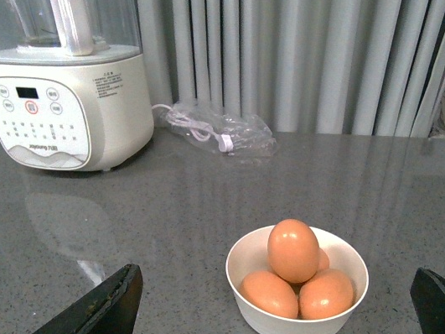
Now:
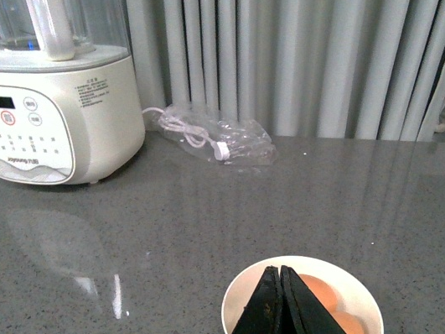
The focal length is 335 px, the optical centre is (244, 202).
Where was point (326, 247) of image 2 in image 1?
[322, 224]
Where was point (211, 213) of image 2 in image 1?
[216, 196]
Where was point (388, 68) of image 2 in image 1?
[382, 67]
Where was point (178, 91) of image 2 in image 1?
[185, 88]
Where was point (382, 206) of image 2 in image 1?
[375, 191]
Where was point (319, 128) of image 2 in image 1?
[318, 125]
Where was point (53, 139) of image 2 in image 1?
[71, 127]
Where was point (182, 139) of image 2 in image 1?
[188, 133]
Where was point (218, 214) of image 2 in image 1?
[222, 197]
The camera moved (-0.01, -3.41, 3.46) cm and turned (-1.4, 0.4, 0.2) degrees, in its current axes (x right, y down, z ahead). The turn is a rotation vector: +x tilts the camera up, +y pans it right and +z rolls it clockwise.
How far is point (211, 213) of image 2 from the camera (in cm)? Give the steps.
Same point in image 1: (216, 196)
Lens distortion: small
Without the rotation = (216, 196) rotated by (1.4, -0.4, -0.2) degrees = (214, 188)
Shift in y = 188 − 213 = -25 px
Pixels from centre = 188 − 202 = -14 px
Depth = (focal length × move down − pixels from centre × move ahead) / shift = (335 × (-3.41) − (-14) × 3.46) / (-25) = (-1142.35 − (-48.44)) / (-25) = -1093.91 / (-25) = 43.8 cm
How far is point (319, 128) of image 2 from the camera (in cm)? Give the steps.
Same point in image 1: (318, 125)
Lens distortion: small
Without the rotation = (318, 125) rotated by (1.4, -0.4, -0.2) degrees = (316, 116)
Shift in y = 116 − 128 = -12 px
Pixels from centre = 116 − 202 = -86 px
Depth = (focal length × move down − pixels from centre × move ahead) / shift = (335 × (-3.41) − (-86) × 3.46) / (-12) = (-1142.35 − (-297.56)) / (-12) = -844.79 / (-12) = 70.4 cm
